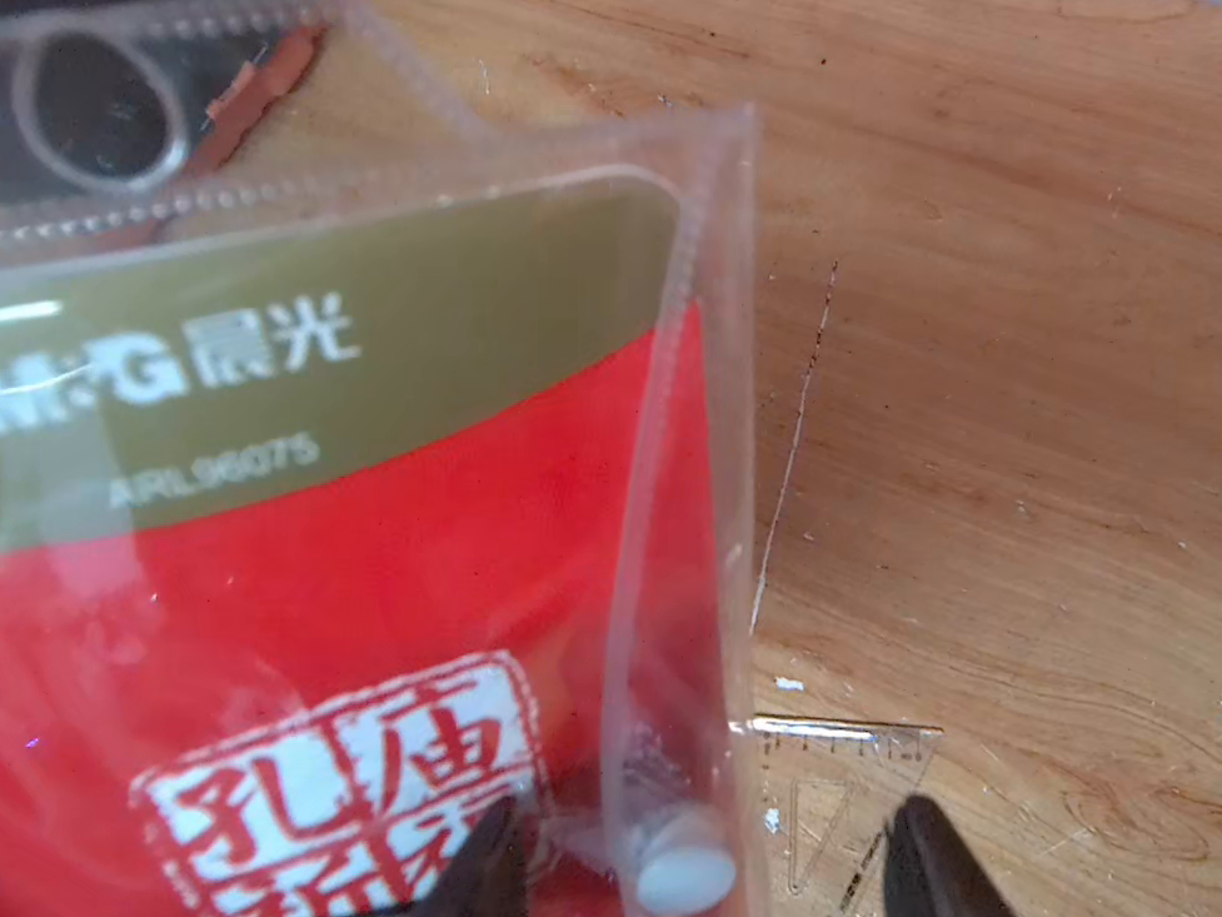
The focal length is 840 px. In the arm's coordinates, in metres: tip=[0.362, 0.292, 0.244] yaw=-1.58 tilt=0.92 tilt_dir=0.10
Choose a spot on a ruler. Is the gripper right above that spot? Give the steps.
Ruler: pixel (842, 771)
Where the gripper would land: (810, 823)
Gap right in the image ≈ 0.012 m
Gap up in the image ≈ 0.016 m
Image right, in the arm's axes = (cos(yaw), sin(yaw)) = (cos(-1.58), sin(-1.58)) = (-0.009, -1.000)
Image up, in the arm's axes = (-sin(yaw), cos(yaw)) = (1.000, -0.009)
Move = gap right × image right + gap up × image up = 0.012 × (-0.009, -1.000) + 0.016 × (1.000, -0.009) = (0.016, -0.012) m
New position = tip + move = (0.362, 0.292) + (0.016, -0.012) = (0.378, 0.280) m
Distance to move = √(0.016² + (-0.012)²) = 0.02000 m
Lined up (within 0.02 m)? 0.02000 ≥ 0.02, so no
